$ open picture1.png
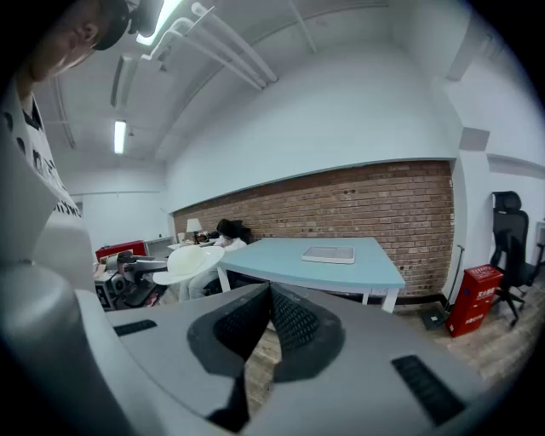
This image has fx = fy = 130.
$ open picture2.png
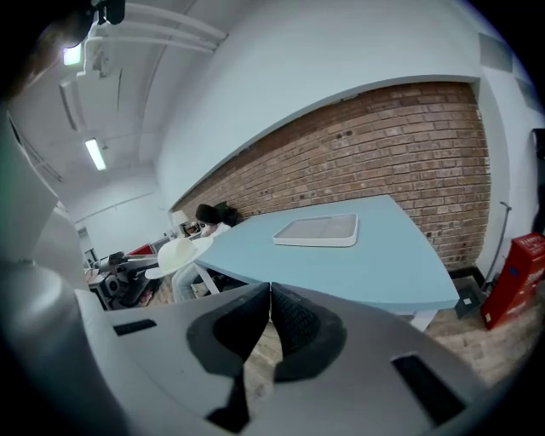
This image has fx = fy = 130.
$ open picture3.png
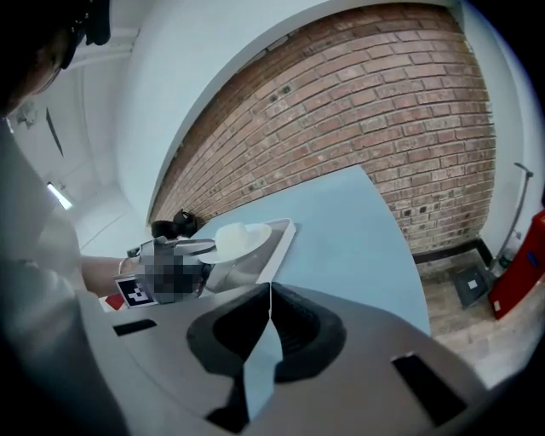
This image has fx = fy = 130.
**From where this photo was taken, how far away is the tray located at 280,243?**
9.9 inches.

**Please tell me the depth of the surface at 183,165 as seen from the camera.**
38.2 inches.

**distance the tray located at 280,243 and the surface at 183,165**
47.3 inches.

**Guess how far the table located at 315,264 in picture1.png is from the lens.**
27.6 inches.

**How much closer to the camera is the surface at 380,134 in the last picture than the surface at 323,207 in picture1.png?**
34.3 inches.

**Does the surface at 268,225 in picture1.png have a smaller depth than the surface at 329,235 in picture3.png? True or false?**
False.

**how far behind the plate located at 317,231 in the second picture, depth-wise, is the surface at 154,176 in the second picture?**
102.3 inches.

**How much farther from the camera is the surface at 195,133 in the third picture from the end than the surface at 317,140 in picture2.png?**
52.2 inches.

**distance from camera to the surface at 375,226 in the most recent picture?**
7.6 inches.

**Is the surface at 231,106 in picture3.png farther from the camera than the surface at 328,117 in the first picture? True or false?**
False.

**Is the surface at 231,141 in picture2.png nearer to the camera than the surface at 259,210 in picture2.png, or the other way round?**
The surface at 231,141 in picture2.png.

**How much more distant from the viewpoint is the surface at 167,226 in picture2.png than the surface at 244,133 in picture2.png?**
87.9 inches.

